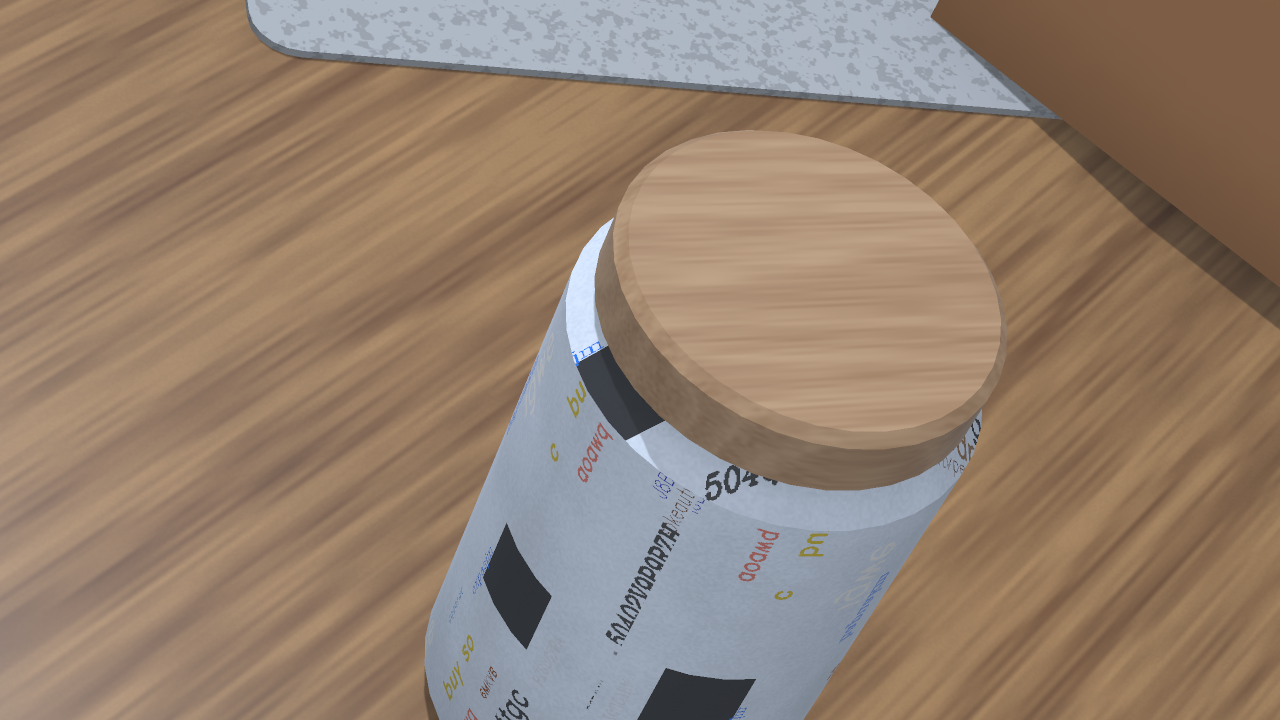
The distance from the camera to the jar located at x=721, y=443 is 39.9 centimetres.
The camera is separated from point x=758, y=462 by 39.9 centimetres.
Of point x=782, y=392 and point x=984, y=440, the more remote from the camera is point x=984, y=440.
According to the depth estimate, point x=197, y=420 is 52.3 centimetres from the camera.
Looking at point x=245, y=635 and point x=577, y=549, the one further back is point x=245, y=635.
